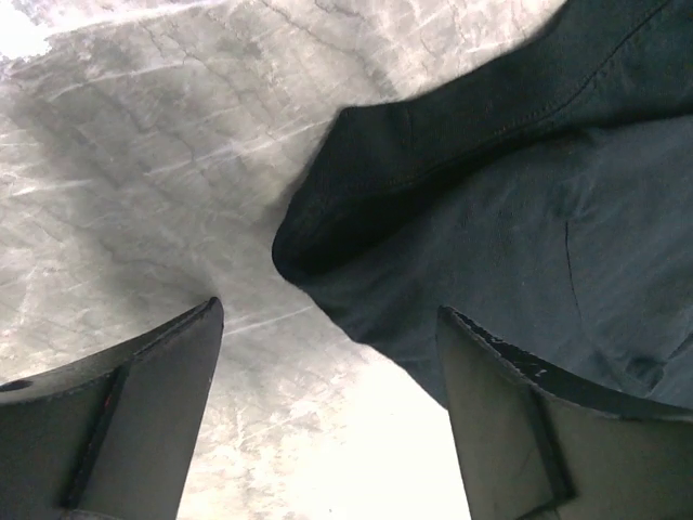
The along-axis distance from the fingertips to the black t-shirt at pixel (520, 216) works out to 42 millimeters.
The lateral correction needed for the black t-shirt at pixel (520, 216) is to the right.
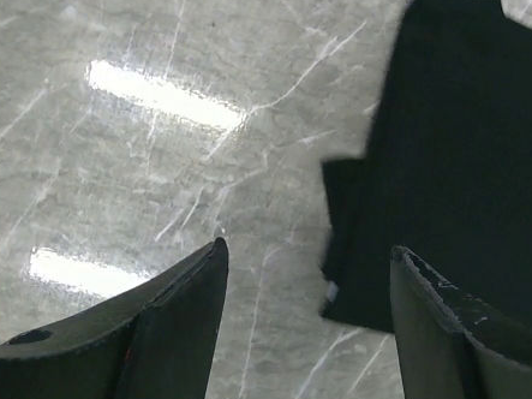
The along-axis distance from the fingertips to the shirt at pixel (520, 171) works out to 144 millimeters.
The lateral correction needed for the shirt at pixel (520, 171) is to the right.
